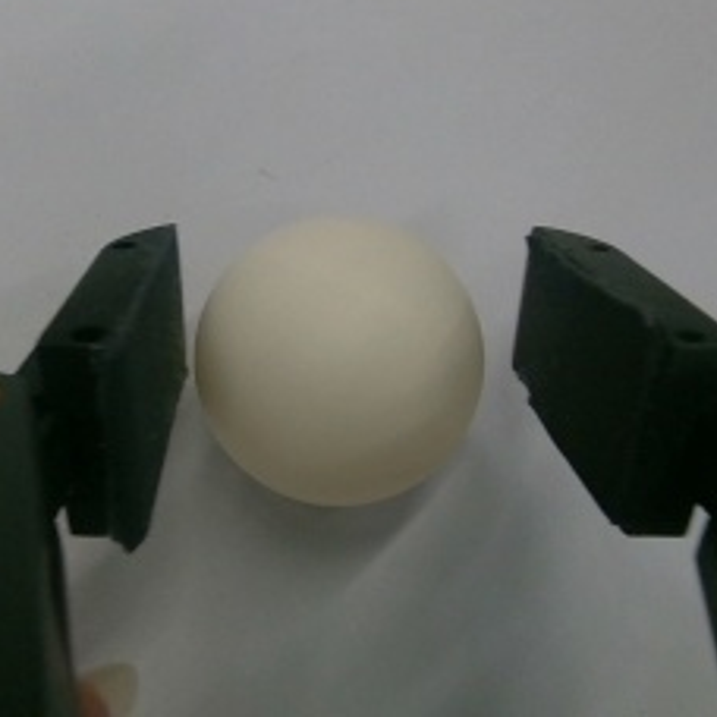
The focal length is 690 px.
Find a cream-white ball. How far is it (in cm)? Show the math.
Location: (341, 360)
Opposite edges: (193, 361), (482, 361)
Apparent span = 482 − 193 = 289 px
Physical span ≈ 3.5 cm
Distance = focal length × physical span ÷ apparent span = 690 × 3.5 ÷ 289 = 8.4 cm
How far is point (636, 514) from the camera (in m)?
0.078
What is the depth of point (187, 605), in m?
0.100
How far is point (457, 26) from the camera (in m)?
0.148
